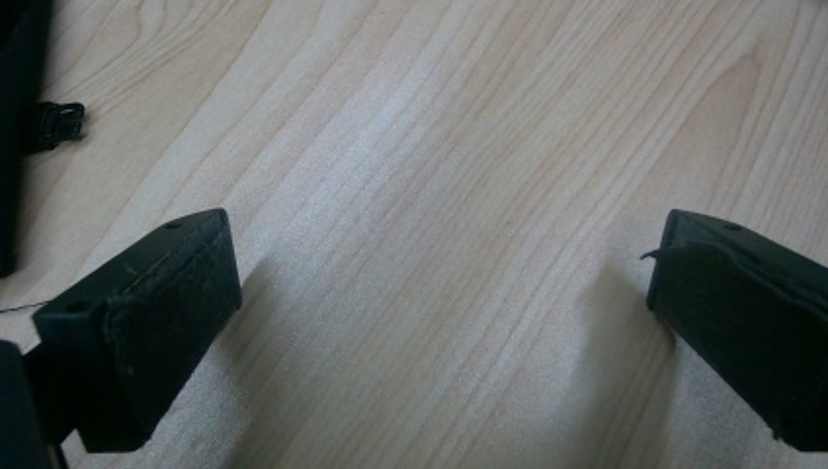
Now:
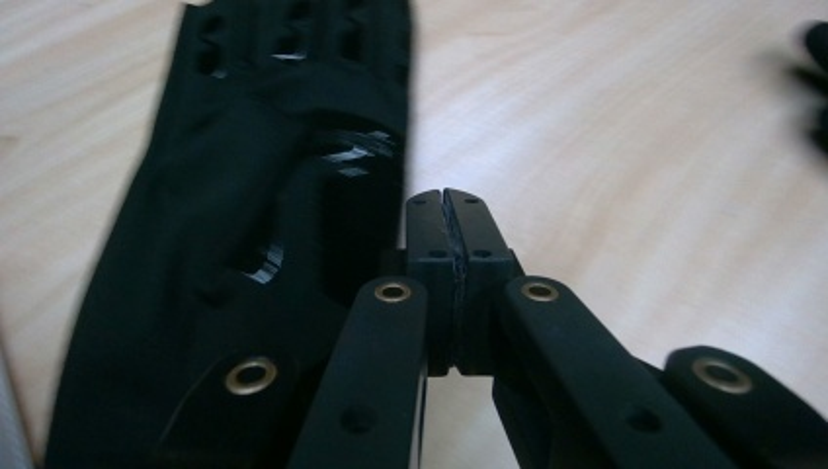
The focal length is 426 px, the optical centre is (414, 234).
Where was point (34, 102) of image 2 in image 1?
out of view
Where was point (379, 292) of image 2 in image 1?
on the gripper
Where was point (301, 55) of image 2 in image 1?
out of view
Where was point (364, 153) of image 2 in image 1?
out of view
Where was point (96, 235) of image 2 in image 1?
out of view
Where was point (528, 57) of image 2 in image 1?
out of view
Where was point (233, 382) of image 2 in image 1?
on the gripper
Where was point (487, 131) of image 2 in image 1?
out of view
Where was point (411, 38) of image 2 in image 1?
out of view
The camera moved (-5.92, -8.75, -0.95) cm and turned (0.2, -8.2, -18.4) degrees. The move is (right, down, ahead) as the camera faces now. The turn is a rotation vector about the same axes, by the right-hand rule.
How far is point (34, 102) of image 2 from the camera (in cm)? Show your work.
In image 1: out of view, so can't triangulate
Estimated depth ~ 17.0 cm
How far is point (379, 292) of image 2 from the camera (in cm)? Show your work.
In image 1: it moves with the camera, so can't triangulate
Estimated depth ~ 7.8 cm
